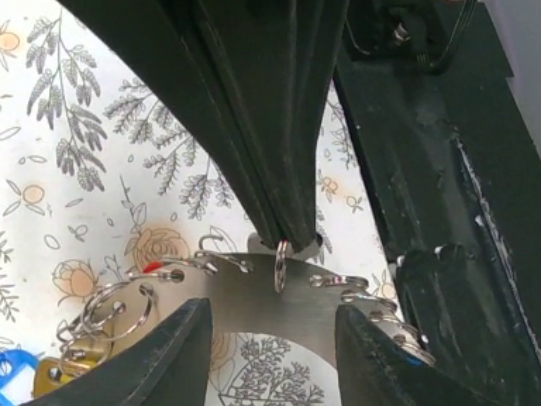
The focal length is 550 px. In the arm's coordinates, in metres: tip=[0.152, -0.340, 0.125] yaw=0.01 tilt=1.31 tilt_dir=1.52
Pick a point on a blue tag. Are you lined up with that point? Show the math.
Blue tag: pixel (10, 372)
Going straight down, the gripper lands at: (247, 345)
Offset right in the image ≈ -0.085 m
Offset up in the image ≈ 0.001 m
Image right, in the arm's axes = (cos(yaw), sin(yaw)) = (cos(0.01), sin(0.01)) = (1.000, 0.010)
Image up, in the arm's axes = (-sin(yaw), cos(yaw)) = (-0.010, 1.000)
Move = offset right · image right + offset up · image up = -0.085 · (1.000, 0.010) + 0.001 · (-0.010, 1.000) = (-0.085, 0.000) m
Goal = tip + move = (0.152, -0.340) + (-0.085, 0.000) = (0.067, -0.340) m
Length of the move = √((-0.085)² + 0.000²) = 0.085 m
Lined up (within 0.02 m)? 0.085 ≥ 0.02, so no
